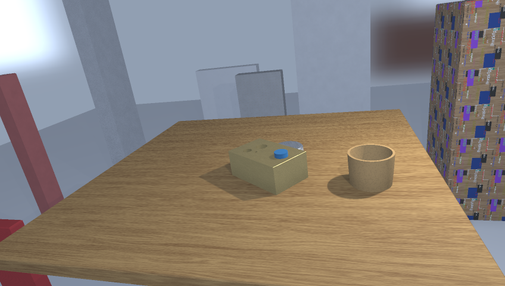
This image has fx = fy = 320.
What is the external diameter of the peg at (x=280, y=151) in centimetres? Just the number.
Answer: 3
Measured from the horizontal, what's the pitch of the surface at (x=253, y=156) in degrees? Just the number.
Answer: 1
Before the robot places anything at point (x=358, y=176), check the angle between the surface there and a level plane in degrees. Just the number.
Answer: 87
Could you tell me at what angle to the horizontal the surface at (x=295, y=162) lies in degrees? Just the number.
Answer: 90
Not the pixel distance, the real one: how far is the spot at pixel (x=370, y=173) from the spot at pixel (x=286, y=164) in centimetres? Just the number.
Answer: 18
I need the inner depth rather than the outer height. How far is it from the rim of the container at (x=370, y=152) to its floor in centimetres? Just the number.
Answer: 7
